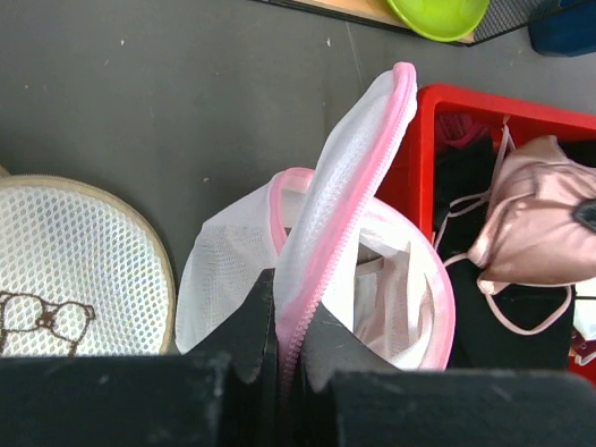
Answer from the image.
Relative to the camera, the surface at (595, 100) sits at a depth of 0.60 metres.
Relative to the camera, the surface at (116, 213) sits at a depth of 0.27 metres.
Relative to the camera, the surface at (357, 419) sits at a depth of 0.03 metres.
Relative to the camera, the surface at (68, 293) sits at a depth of 0.25 metres.
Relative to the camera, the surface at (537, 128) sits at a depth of 0.43 metres.
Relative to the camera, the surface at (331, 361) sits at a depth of 0.08 metres.
